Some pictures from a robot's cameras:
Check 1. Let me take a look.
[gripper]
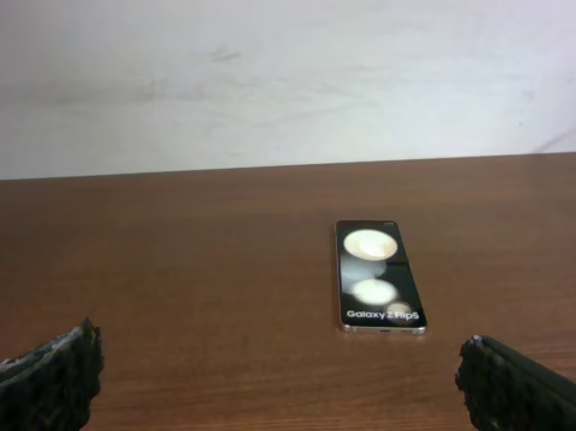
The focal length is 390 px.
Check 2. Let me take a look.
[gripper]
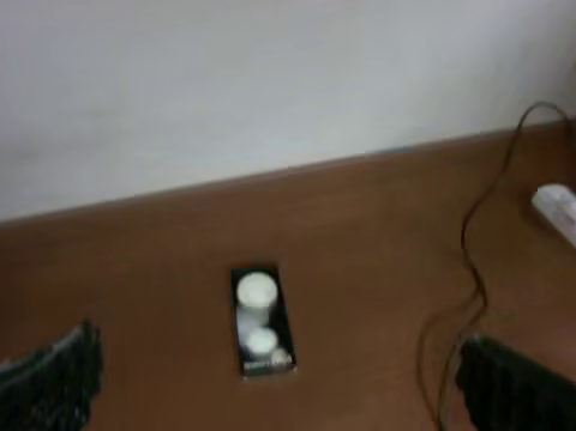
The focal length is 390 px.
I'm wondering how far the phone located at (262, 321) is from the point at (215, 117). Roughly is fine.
31 centimetres.
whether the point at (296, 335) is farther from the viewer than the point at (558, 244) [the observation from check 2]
Nope.
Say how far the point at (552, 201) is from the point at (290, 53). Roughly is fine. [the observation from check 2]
50 centimetres.
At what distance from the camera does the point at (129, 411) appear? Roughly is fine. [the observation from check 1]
27 centimetres.
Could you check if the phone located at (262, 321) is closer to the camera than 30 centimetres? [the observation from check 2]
Nope.
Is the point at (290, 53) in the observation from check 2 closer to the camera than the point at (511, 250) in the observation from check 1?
Nope.
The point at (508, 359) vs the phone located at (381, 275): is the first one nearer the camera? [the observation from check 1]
Yep.
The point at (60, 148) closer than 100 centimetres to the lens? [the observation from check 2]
Yep.
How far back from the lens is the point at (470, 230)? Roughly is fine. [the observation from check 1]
45 centimetres.
